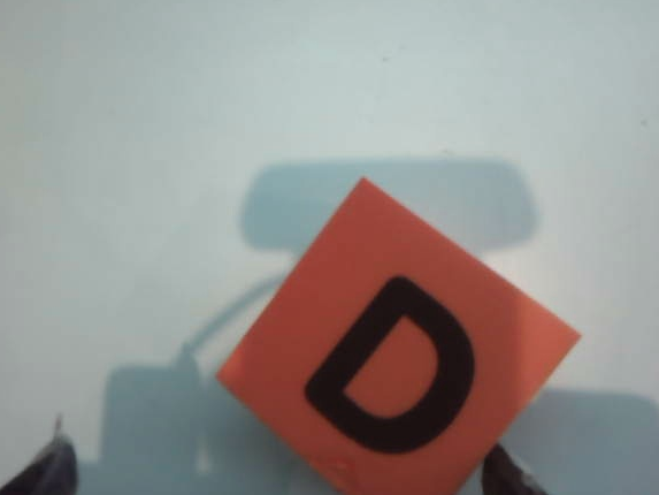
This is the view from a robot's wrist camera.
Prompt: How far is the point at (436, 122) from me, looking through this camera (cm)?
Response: Roughly 15.3 cm

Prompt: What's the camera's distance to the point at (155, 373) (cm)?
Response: Roughly 16.2 cm

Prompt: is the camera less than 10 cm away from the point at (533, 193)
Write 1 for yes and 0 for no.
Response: 0

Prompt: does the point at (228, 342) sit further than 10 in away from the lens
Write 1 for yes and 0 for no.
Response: 0

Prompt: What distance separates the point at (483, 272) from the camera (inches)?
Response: Roughly 3.9 in

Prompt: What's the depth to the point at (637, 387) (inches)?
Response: Roughly 5.4 in

